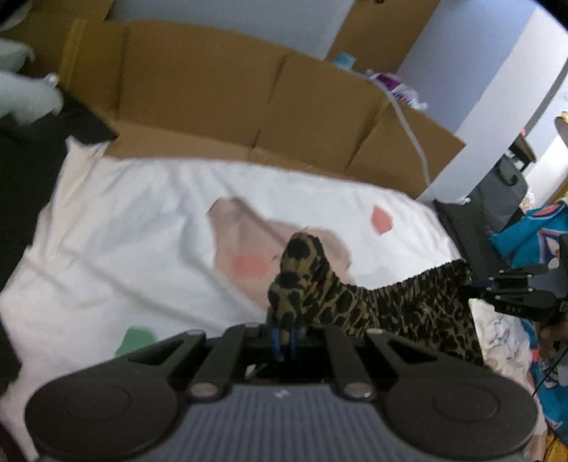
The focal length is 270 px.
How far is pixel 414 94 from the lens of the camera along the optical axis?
441 millimetres

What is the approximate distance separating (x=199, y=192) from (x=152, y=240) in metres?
0.11

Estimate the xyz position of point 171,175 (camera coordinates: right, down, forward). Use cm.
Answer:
(-16.5, -11.8, 36.4)

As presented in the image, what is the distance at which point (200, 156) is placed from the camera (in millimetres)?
450

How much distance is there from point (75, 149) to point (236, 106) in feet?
0.98

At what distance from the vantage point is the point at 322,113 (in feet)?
1.45

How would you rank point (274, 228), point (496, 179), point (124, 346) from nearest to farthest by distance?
point (124, 346)
point (274, 228)
point (496, 179)

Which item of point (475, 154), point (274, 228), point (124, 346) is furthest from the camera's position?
point (475, 154)

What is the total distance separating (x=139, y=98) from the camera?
0.40 metres

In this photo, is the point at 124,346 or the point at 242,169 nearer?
the point at 124,346

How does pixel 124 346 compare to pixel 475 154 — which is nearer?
pixel 124 346

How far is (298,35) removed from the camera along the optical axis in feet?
1.17

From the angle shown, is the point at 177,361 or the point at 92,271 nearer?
the point at 177,361

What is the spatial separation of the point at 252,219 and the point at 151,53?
1.216ft

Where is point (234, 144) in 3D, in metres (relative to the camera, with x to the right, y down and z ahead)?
(-0.096, -0.222, 0.503)

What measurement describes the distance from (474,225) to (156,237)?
753 mm

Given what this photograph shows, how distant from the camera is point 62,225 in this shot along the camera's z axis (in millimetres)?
238

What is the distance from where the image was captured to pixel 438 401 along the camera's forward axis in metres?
0.05

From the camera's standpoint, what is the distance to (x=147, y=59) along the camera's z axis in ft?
1.11

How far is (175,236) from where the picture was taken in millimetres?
310

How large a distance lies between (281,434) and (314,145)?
52.5cm

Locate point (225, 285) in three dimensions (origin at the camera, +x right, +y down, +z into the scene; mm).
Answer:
(-64, 36, 298)

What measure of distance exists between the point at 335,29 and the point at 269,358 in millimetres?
530
